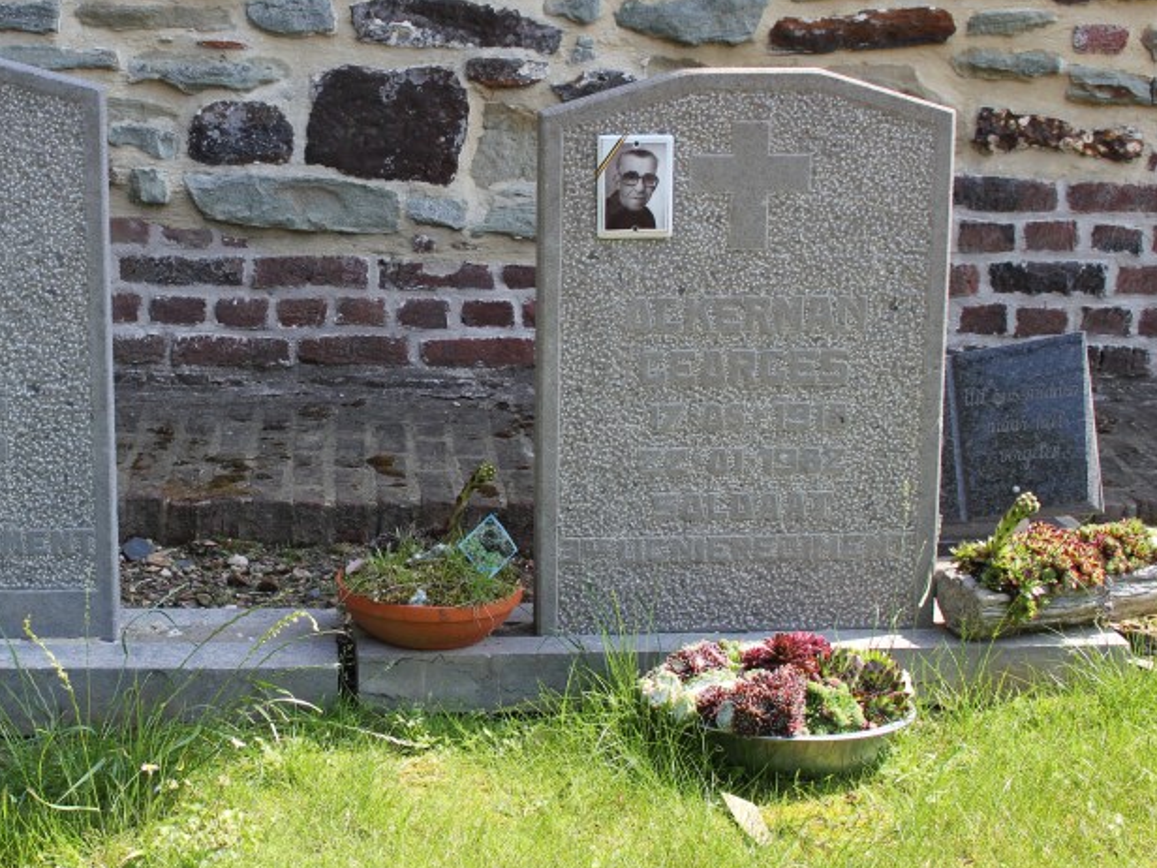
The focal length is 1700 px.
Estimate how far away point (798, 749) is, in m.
2.881
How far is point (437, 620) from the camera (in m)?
3.156
